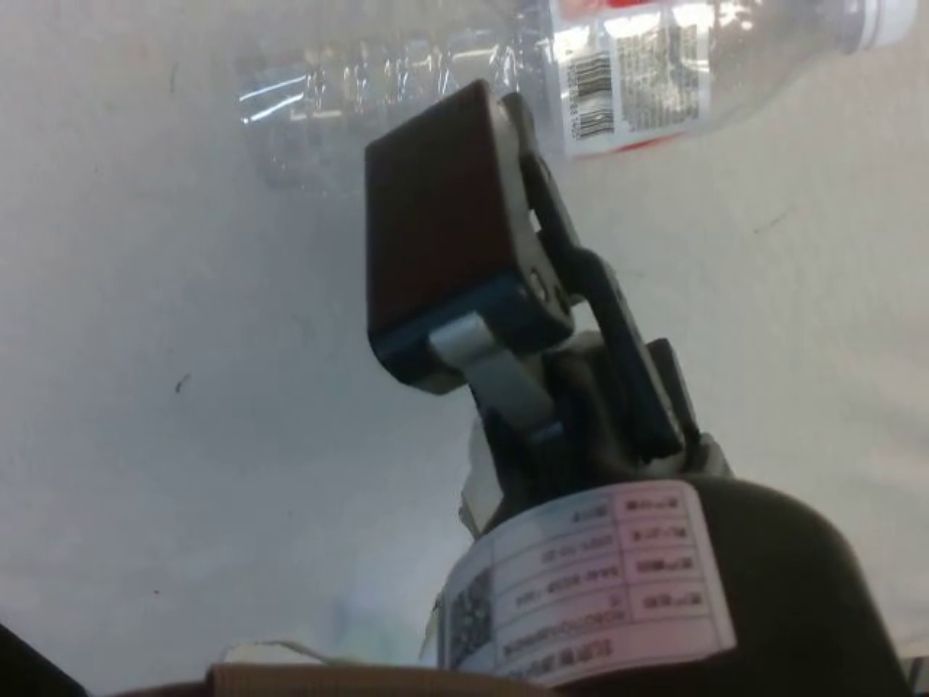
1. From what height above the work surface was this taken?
It's 31.9 cm up.
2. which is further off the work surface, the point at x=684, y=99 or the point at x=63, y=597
It's the point at x=684, y=99.
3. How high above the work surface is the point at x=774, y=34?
Its height is 4.9 cm.
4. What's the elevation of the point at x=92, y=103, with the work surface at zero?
It's 0.0 cm up.
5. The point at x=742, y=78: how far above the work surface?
Its height is 5.6 cm.
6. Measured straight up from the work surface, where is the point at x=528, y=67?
It's 5.8 cm up.
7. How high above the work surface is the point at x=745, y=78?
Its height is 5.5 cm.
